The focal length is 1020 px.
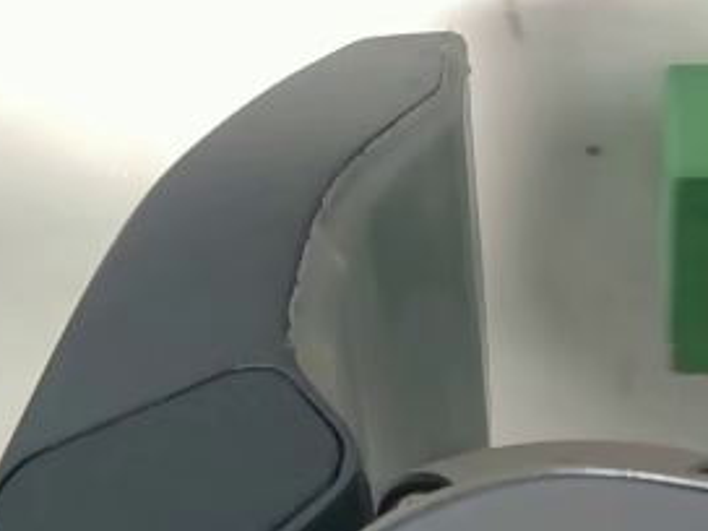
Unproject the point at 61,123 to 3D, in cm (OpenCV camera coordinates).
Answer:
(-6.1, -3.0, 21.8)

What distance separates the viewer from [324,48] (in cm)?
19.4

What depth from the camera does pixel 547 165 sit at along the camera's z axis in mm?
199

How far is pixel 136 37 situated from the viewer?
0.20 meters

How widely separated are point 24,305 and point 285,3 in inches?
4.23

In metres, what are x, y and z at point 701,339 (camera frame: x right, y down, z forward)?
(0.057, 0.012, 0.166)

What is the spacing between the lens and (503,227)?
210mm

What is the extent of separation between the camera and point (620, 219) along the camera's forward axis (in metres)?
0.20

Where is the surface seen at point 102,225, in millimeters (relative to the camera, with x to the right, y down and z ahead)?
(-55, -10, 233)

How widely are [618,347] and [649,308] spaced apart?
1.3cm

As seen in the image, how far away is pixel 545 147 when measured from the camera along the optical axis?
19.6 centimetres

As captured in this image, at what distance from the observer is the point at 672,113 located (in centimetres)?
16.6

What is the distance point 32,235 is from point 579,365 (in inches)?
5.00

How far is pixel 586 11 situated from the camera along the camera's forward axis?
6.99 inches

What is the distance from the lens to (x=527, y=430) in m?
0.24
